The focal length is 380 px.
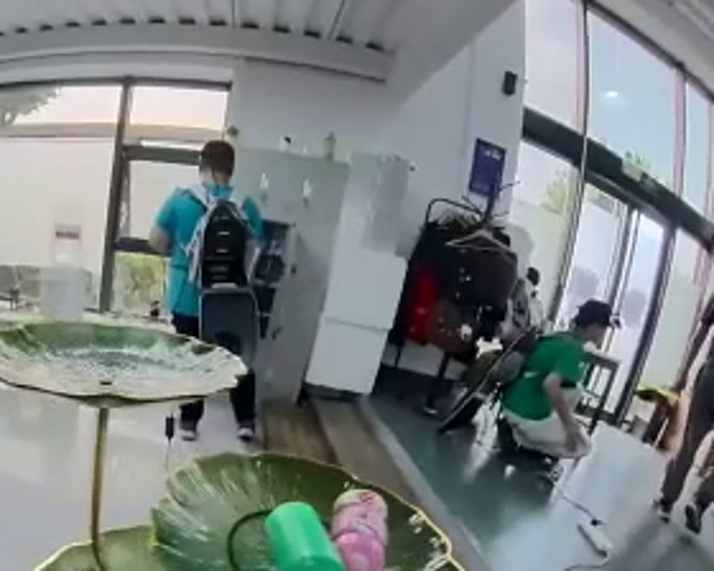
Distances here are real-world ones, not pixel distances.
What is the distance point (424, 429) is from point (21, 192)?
3975mm

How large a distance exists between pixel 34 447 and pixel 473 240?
10.014 ft

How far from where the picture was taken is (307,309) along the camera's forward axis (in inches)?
111.99

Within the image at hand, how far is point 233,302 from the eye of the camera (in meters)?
1.905

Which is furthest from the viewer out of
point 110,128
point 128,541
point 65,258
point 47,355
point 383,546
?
point 110,128

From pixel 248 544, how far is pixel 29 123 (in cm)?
423.8

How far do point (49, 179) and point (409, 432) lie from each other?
3.663m

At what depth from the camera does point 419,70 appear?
2973 mm

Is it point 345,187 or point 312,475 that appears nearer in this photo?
point 312,475

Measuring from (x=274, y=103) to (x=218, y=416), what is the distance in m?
2.465

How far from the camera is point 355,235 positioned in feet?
9.632

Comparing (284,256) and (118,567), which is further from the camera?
(284,256)

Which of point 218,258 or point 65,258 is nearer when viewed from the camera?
point 218,258

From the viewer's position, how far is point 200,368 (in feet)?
0.697

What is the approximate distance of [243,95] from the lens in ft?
9.966

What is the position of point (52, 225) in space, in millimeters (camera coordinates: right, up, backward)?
(-2232, 616, -2404)

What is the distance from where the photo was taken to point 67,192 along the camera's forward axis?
290.6 centimetres

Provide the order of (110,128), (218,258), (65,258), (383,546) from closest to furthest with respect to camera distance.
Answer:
(383,546) → (218,258) → (65,258) → (110,128)

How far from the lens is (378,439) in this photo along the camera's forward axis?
234.8cm

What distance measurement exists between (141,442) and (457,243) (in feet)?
8.079

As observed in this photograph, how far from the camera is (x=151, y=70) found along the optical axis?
2.957 meters

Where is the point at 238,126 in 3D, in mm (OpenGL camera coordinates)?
(-834, 1291, -3021)

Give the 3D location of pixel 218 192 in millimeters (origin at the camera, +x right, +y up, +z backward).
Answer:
(-692, 519, -2013)
